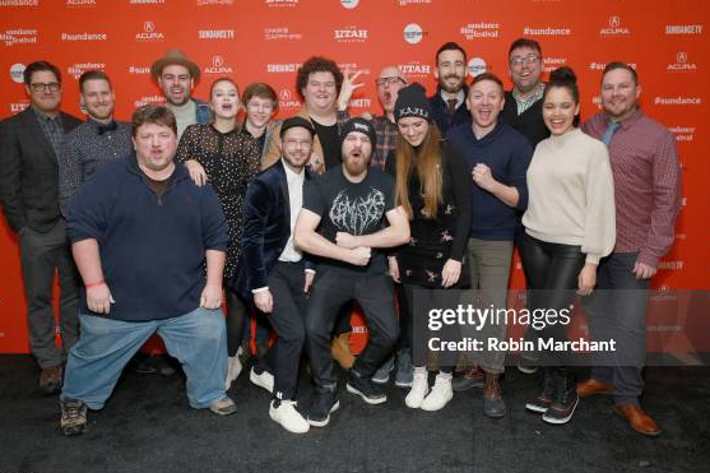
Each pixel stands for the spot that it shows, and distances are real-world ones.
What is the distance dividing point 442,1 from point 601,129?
1.56 m

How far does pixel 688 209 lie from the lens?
411 cm

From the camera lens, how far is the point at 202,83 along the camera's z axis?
403cm

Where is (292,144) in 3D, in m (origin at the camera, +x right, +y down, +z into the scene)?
(-0.32, -0.47, 2.87)

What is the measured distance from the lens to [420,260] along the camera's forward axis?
303cm

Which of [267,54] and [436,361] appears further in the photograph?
[267,54]

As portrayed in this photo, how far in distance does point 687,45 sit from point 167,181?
11.9 feet

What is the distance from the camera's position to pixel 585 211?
2.80 m

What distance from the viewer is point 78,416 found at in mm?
2924

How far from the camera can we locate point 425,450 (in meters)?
2.75

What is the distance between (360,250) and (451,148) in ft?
2.35

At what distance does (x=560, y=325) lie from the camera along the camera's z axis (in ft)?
10.0

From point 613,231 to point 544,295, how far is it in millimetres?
484

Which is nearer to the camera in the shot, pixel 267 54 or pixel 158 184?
pixel 158 184

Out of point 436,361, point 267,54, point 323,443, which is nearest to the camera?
point 323,443

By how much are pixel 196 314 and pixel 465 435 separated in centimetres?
156

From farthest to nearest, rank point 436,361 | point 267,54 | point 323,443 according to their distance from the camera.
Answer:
point 267,54
point 436,361
point 323,443

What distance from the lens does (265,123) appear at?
11.0 feet

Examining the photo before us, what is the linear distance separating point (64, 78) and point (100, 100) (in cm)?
101

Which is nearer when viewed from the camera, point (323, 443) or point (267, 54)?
point (323, 443)

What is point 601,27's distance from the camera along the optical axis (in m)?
3.95

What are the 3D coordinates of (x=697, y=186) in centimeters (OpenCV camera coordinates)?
(247, -36, 408)

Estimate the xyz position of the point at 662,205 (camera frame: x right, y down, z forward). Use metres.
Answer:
(1.54, -0.15, 2.84)
